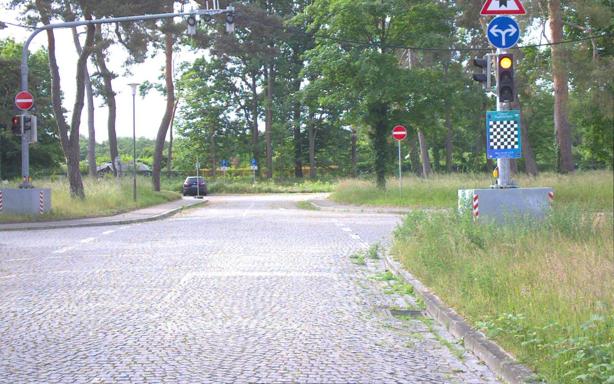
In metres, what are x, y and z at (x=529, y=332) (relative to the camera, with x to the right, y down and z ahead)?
(1.80, 1.15, 8.79)

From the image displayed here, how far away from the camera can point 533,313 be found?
9.49 metres

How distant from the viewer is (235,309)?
12.1m

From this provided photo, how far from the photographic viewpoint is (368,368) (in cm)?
869

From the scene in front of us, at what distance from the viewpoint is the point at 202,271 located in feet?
54.6

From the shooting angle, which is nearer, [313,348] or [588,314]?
[588,314]

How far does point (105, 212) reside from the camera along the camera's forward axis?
39.3m

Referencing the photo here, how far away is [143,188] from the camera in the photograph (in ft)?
160

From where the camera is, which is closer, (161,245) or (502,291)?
(502,291)

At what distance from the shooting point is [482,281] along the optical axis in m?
12.2

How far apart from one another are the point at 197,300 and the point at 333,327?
262 centimetres

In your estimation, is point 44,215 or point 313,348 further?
point 44,215

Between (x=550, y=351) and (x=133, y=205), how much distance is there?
123 ft

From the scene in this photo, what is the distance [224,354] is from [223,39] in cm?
5364

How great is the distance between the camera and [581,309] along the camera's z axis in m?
8.86

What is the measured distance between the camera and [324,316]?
38.2 feet

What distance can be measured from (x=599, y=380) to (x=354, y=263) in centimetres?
1165

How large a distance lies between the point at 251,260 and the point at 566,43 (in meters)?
27.7

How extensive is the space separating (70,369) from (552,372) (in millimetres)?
3634

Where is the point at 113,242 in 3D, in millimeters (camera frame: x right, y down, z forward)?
(-4288, 1198, 24525)

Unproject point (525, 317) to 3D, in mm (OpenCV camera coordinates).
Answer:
(1925, 1125, 9562)

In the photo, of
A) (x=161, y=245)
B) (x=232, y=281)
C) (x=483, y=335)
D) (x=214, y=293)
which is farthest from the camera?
(x=161, y=245)

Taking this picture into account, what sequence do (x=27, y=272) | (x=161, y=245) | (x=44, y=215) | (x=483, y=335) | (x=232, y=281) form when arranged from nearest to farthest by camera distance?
1. (x=483, y=335)
2. (x=232, y=281)
3. (x=27, y=272)
4. (x=161, y=245)
5. (x=44, y=215)
